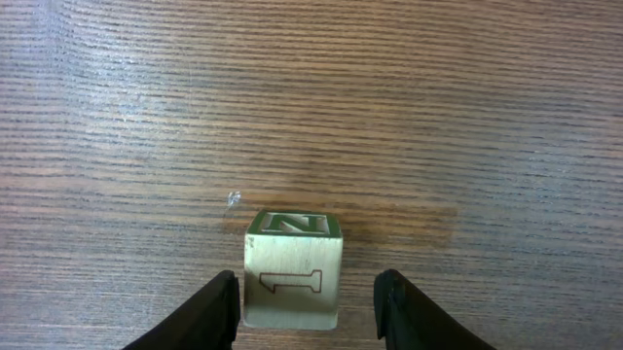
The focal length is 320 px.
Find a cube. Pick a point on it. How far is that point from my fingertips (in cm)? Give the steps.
Where the fingertips would meet: pixel (309, 287), depth ≈ 9.5 cm
Cube: pixel (293, 238), depth ≈ 9.2 cm
Ahead = object depth − fingertip depth = 9.2 − 9.5 = -0.3 cm
Right of the fingertips ≈ -0.5 cm
Down from the fingertips ≈ -1.6 cm
Total distance = √(ahead² + right² + down²) = √((-0.3)² + (-0.5)² + (-1.6)²) = 1.7 cm
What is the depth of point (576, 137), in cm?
12.3
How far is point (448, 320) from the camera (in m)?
0.064
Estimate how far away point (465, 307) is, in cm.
13.0
